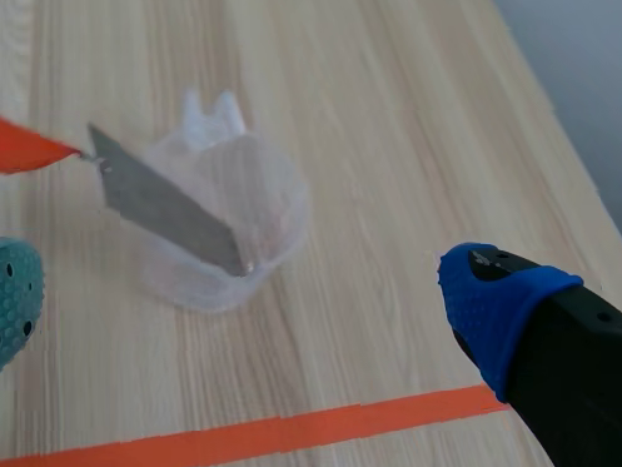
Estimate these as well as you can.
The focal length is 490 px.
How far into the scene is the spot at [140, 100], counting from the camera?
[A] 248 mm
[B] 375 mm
B
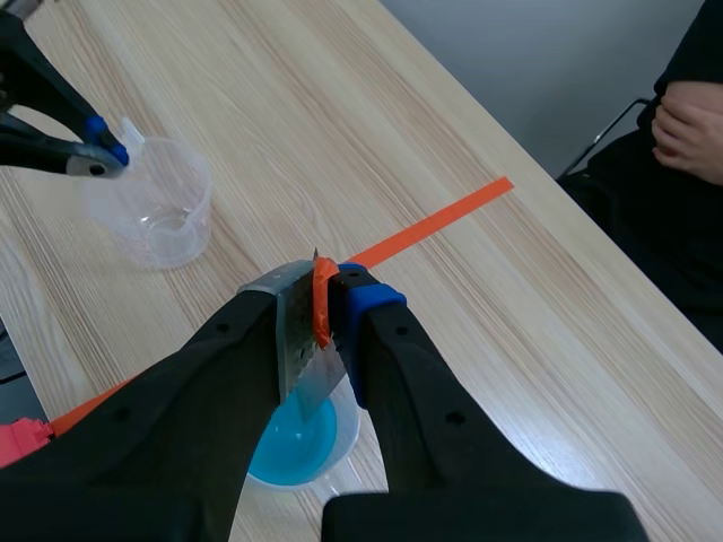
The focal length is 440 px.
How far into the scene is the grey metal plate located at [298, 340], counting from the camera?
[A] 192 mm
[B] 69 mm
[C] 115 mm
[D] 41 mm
C
